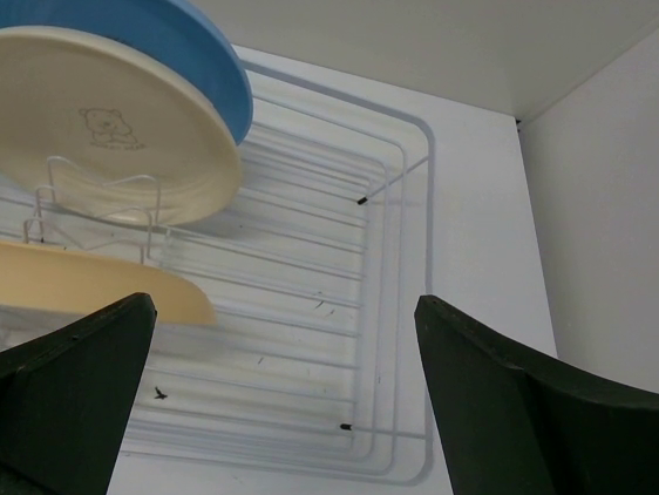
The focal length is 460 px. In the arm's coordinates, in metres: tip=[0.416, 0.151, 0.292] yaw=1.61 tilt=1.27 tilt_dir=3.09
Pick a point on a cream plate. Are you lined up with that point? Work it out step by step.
Cream plate: pixel (31, 95)
Spot straight below the gripper: (205, 382)
Error right in the image ≈ -0.137 m
Error up in the image ≈ 0.159 m
Image right, in the arm's axes = (cos(yaw), sin(yaw)) = (cos(1.61), sin(1.61)) = (-0.039, 0.999)
Image up, in the arm's axes = (-sin(yaw), cos(yaw)) = (-0.999, -0.039)
Move = error right × image right + error up × image up = -0.137 × (-0.039, 0.999) + 0.159 × (-0.999, -0.039) = (-0.153, -0.143) m
Goal = tip + move = (0.416, 0.151) + (-0.153, -0.143) = (0.263, 0.008) m
Distance to move = √((-0.153)² + (-0.143)²) = 0.209 m
Lined up (within 0.02 m)? 0.209 ≥ 0.02, so no
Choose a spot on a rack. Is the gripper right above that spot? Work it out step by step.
Rack: pixel (303, 382)
Spot straight below the gripper: (205, 382)
Error right in the image ≈ 0.089 m
Error up in the image ≈ 0.003 m
Image right, in the arm's axes = (cos(yaw), sin(yaw)) = (cos(1.61), sin(1.61)) = (-0.039, 0.999)
Image up, in the arm's axes = (-sin(yaw), cos(yaw)) = (-0.999, -0.039)
Move = error right × image right + error up × image up = 0.089 × (-0.039, 0.999) + 0.003 × (-0.999, -0.039) = (-0.006, 0.089) m
Goal = tip + move = (0.416, 0.151) + (-0.006, 0.089) = (0.410, 0.240) m
Distance to move = √((-0.006)² + 0.089²) = 0.089 m
Lined up (within 0.02 m)? 0.089 ≥ 0.02, so no
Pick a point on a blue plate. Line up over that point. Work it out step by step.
Blue plate: pixel (115, 2)
Spot straight below the gripper: (205, 382)
Error right in the image ≈ -0.090 m
Error up in the image ≈ 0.210 m
Image right, in the arm's axes = (cos(yaw), sin(yaw)) = (cos(1.61), sin(1.61)) = (-0.039, 0.999)
Image up, in the arm's axes = (-sin(yaw), cos(yaw)) = (-0.999, -0.039)
Move = error right × image right + error up × image up = -0.090 × (-0.039, 0.999) + 0.210 × (-0.999, -0.039) = (-0.206, -0.098) m
Goal = tip + move = (0.416, 0.151) + (-0.206, -0.098) = (0.210, 0.053) m
Distance to move = √((-0.206)² + (-0.098)²) = 0.228 m
Lined up before the move (within 0.02 m)? 0.228 ≥ 0.02, so no
